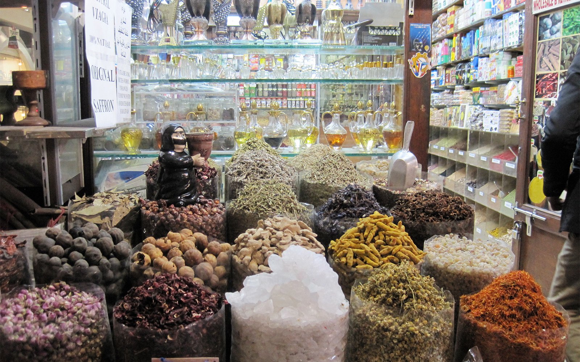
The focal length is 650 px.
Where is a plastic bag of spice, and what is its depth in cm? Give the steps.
Position in the image: (182, 259)
Opposite edges: (132, 257), (230, 263)
Size in pixels = sqrt((230 - 132)**2 + (263 - 257)**2) = 98 px
Physical size ~ 28.0 cm
Distance from the camera = focal length * physical size / size in pixels = 650 * 28.0 / 98 = 185.7 cm
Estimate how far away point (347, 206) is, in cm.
219.8
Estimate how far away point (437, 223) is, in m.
2.121
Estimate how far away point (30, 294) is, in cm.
162.4
